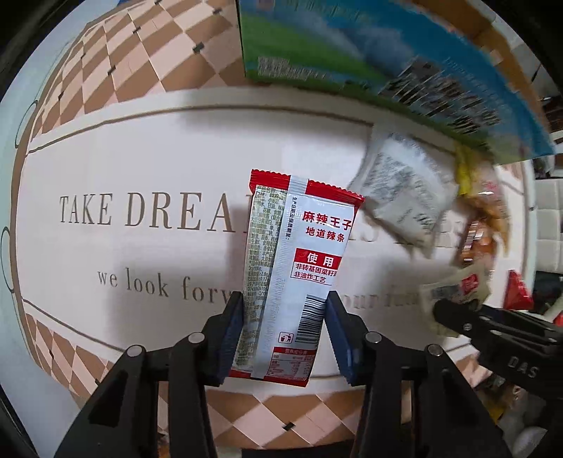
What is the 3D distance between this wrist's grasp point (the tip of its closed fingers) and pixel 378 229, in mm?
77

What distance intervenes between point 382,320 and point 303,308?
0.274ft

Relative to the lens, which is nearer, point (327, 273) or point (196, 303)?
point (327, 273)

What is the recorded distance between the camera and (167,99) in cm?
12.3

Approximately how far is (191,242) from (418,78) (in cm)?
17.9

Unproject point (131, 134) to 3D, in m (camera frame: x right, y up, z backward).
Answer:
(-0.118, 0.080, -0.122)

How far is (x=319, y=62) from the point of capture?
0.096m

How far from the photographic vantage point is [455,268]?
0.147m

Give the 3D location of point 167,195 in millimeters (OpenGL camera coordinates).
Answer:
(-77, 28, -127)

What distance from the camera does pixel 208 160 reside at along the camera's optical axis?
128 mm

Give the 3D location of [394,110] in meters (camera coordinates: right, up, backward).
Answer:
(0.088, 0.102, -0.134)

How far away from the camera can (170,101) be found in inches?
4.87

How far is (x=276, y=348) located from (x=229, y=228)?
0.076 meters

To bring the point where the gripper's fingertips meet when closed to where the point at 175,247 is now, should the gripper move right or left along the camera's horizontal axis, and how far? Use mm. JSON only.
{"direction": "left", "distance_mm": 71}

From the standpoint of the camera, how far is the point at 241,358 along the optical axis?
0.101 meters

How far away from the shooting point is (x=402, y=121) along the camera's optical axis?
0.138 meters

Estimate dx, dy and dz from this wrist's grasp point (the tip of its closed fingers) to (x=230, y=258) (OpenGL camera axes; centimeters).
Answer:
(-3.3, 2.2, -0.1)

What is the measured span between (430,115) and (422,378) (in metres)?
0.175

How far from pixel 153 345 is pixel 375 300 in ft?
0.561

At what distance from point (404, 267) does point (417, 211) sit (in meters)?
0.042

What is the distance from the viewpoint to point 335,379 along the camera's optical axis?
5.68 inches

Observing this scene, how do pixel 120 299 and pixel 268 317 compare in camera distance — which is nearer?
pixel 268 317

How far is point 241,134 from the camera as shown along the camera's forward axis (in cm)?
12.9

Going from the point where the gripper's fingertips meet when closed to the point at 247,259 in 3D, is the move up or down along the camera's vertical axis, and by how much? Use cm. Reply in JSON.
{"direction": "up", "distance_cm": 2.5}
